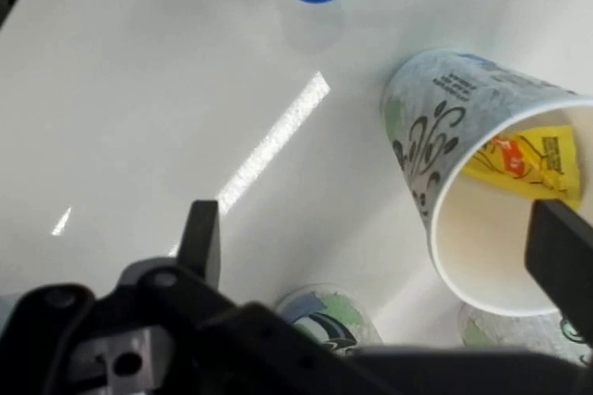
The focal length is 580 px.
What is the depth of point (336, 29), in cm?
28.2
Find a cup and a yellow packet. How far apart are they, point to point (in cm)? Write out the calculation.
Cup: pixel (431, 126), depth ≈ 22.7 cm
Yellow packet: pixel (542, 161), depth ≈ 25.7 cm
Difference across the image ≈ 6.0 cm
Depth difference = 25.7 - 22.7 = 3.0 cm
Straight-line distance = sqrt(difference across the image^2 + depth difference^2) = sqrt(6.0^2 + 3.0^2) = 6.7 cm
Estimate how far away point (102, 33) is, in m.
0.273
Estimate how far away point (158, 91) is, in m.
0.288
